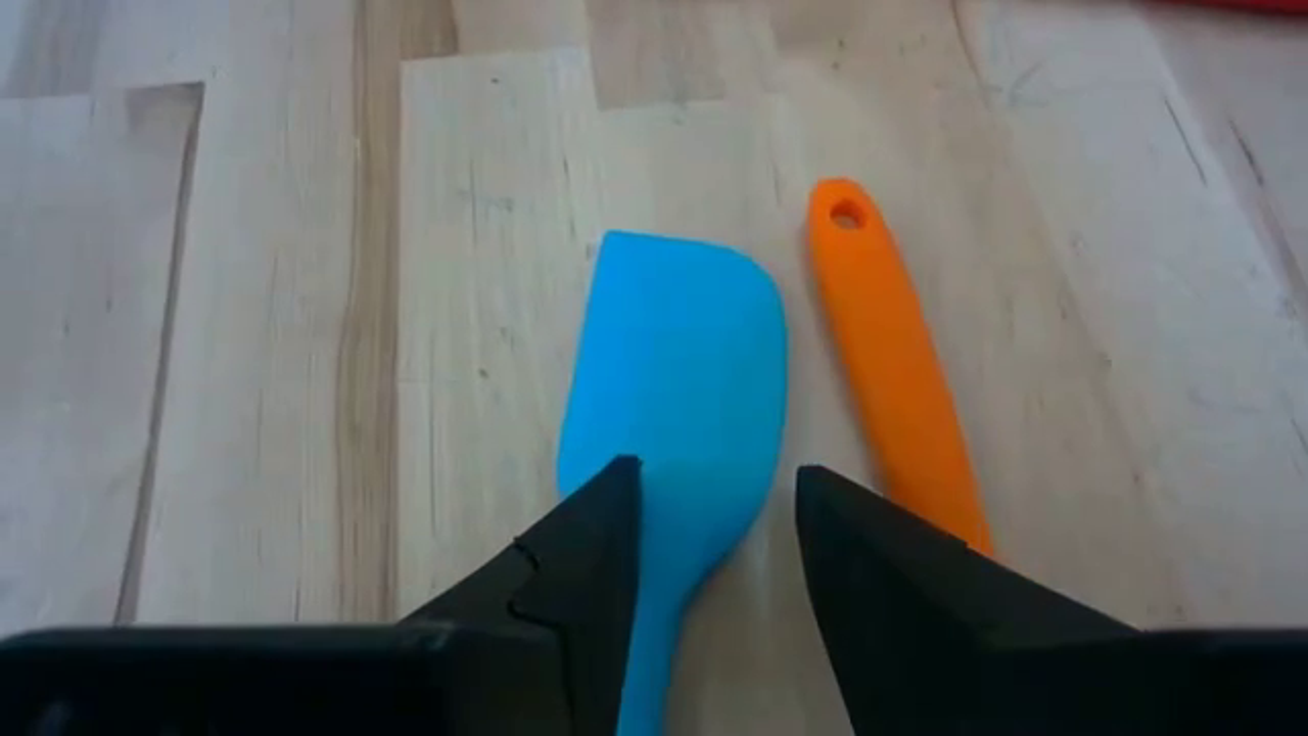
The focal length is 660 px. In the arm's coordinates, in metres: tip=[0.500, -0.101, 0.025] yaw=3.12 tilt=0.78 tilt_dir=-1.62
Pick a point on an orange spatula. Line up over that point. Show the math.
Orange spatula: pixel (865, 285)
Spot straight below the gripper: (719, 492)
Offset right in the image ≈ 0.028 m
Offset up in the image ≈ 0.037 m
Image right, in the arm's axes = (cos(yaw), sin(yaw)) = (cos(3.12), sin(3.12)) = (-1.000, 0.022)
Image up, in the arm's axes = (-sin(yaw), cos(yaw)) = (-0.022, -1.000)
Move = offset right × image right + offset up × image up = 0.028 × (-1.000, 0.022) + 0.037 × (-0.022, -1.000) = (-0.029, -0.036) m
New position = tip + move = (0.500, -0.101) + (-0.029, -0.036) = (0.471, -0.137) m
Length of the move = √((-0.029)² + (-0.036)²) = 0.046 m
Lined up before moving (within 0.02 m)? 0.046 ≥ 0.02, so no
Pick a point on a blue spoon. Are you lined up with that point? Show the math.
Blue spoon: pixel (679, 375)
Spot straight below the gripper: (719, 492)
Offset right in the image ≈ -0.006 m
Offset up in the image ≈ 0.020 m
Image right, in the arm's axes = (cos(yaw), sin(yaw)) = (cos(3.12), sin(3.12)) = (-1.000, 0.022)
Image up, in the arm's axes = (-sin(yaw), cos(yaw)) = (-0.022, -1.000)
Move = offset right × image right + offset up × image up = -0.006 × (-1.000, 0.022) + 0.020 × (-0.022, -1.000) = (0.006, -0.020) m
New position = tip + move = (0.500, -0.101) + (0.006, -0.020) = (0.506, -0.121) m
Length of the move = √(0.006² + (-0.020)²) = 0.021 m
Lined up (within 0.02 m)? 0.021 ≥ 0.02, so no
